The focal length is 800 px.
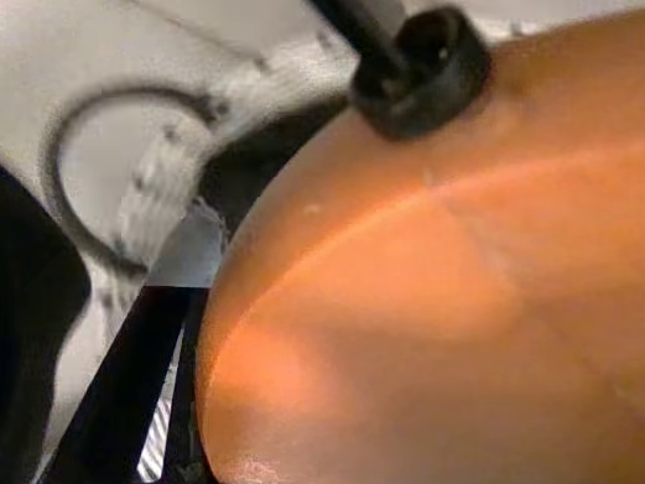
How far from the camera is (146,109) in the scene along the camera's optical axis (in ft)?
2.855

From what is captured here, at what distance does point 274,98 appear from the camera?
19.75 inches

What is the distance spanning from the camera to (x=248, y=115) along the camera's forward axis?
0.510m

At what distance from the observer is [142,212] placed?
52.2 centimetres

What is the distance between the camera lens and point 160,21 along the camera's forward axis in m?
0.878

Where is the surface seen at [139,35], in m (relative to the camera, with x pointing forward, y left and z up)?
(0.883, 0.202, 0.228)

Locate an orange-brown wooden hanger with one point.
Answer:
(622, 290)

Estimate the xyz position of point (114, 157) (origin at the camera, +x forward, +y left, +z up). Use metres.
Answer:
(0.877, 0.228, 0.093)

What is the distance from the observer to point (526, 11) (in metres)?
0.770

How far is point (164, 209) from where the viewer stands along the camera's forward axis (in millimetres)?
524

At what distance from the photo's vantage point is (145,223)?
524 millimetres
